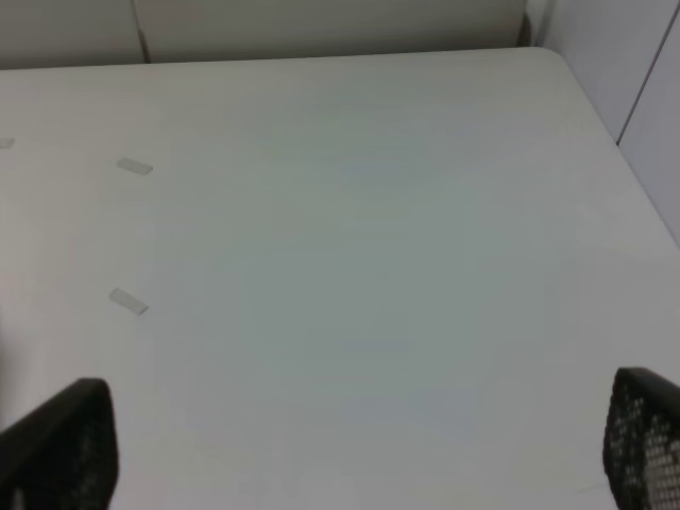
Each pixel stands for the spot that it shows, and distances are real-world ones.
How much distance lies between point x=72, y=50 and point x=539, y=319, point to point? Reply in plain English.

roughly 0.55 m

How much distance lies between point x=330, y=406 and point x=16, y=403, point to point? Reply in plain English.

roughly 0.20 m

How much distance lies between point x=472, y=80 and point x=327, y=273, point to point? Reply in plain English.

roughly 0.31 m

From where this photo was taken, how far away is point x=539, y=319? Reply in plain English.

0.47 m or so.

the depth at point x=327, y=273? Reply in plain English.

Maybe 0.49 m.

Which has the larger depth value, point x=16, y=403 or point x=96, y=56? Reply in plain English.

Looks like point x=96, y=56.

